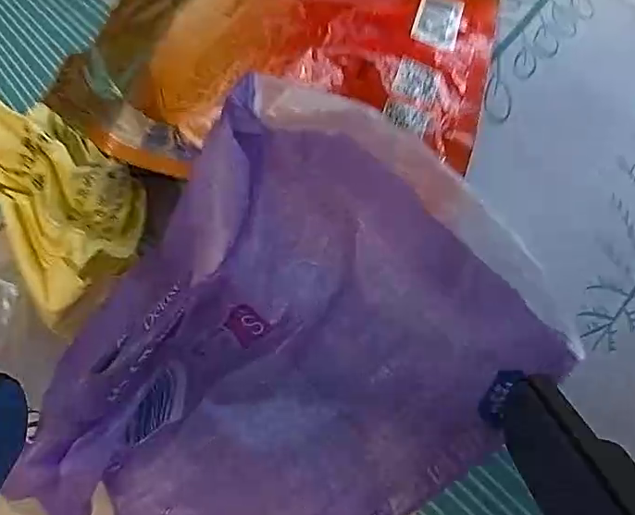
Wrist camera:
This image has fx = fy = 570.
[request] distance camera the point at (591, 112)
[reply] It's roughly 16.7 cm from the lens.
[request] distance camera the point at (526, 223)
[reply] It's roughly 16.2 cm from the lens.
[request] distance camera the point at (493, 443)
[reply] It's roughly 11.7 cm from the lens.
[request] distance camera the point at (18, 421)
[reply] It's roughly 9.8 cm from the lens.
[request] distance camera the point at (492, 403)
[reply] It's roughly 11.4 cm from the lens.
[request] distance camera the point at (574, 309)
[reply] It's roughly 15.3 cm from the lens.
